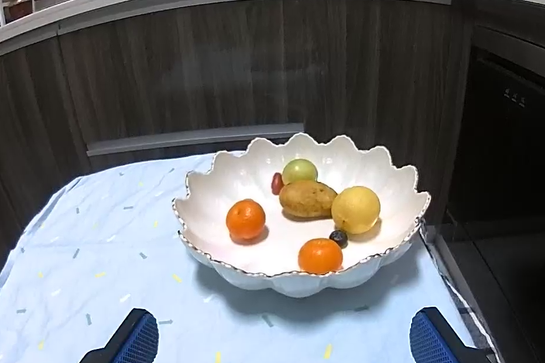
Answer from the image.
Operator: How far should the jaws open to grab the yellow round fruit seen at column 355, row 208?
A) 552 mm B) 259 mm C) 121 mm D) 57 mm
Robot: D
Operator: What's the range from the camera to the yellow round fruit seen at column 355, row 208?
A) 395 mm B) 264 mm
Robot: A
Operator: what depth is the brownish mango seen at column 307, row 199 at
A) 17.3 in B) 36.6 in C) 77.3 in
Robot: A
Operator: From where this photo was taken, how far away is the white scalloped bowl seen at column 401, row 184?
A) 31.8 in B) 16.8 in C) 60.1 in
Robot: B
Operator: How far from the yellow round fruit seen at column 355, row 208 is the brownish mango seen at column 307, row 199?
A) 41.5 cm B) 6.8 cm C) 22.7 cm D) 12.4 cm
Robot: B
